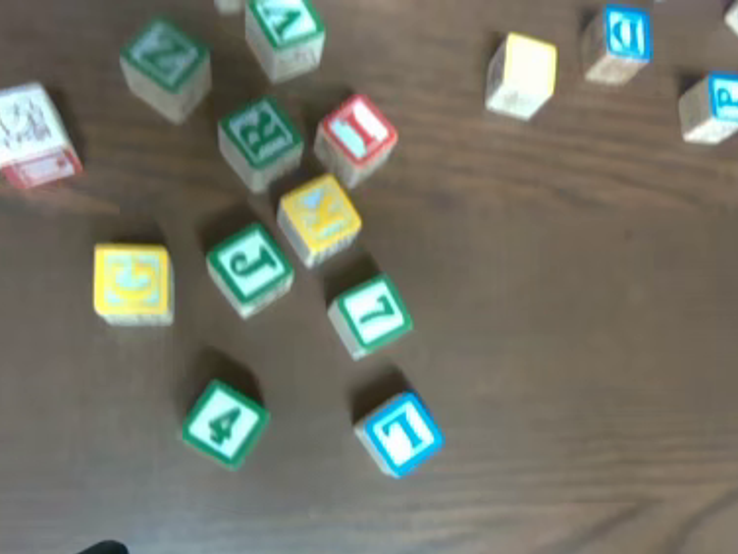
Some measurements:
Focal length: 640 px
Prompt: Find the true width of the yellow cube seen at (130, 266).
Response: approx. 32 millimeters

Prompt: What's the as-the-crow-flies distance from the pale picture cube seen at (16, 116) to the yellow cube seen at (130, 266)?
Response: approx. 80 millimeters

